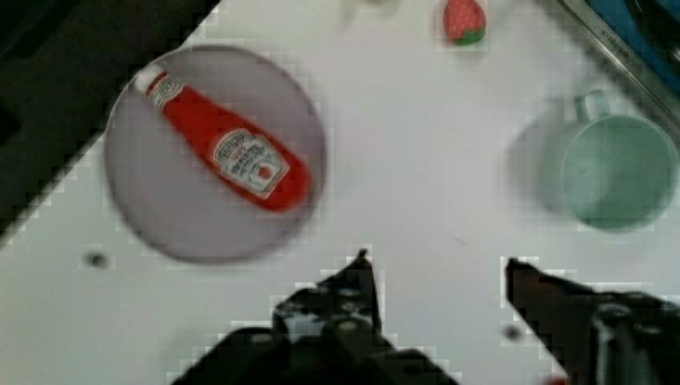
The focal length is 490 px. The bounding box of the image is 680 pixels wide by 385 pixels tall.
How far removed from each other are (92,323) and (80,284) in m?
0.051

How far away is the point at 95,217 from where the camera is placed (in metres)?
0.616

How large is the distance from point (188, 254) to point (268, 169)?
0.153 meters

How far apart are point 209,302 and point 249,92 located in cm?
26.6

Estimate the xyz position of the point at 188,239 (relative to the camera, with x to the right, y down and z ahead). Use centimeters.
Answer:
(-19.5, 6.5, 60.9)

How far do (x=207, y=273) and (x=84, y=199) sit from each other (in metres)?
0.177

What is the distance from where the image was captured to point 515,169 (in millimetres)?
620

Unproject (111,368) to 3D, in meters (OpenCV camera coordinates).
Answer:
(-0.297, 0.227, 0.624)

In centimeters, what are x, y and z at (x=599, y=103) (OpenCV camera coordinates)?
(29.8, -9.9, 59.0)

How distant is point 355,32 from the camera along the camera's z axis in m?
0.612

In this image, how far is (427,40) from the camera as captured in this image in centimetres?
61.5

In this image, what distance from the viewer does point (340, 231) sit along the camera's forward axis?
2.025ft

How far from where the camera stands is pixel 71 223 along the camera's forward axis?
0.616 meters

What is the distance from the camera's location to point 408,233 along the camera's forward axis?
61.9 centimetres

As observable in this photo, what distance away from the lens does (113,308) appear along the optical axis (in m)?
0.621

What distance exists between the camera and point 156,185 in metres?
0.606

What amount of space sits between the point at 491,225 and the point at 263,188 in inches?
11.24

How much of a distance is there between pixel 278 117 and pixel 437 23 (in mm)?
228
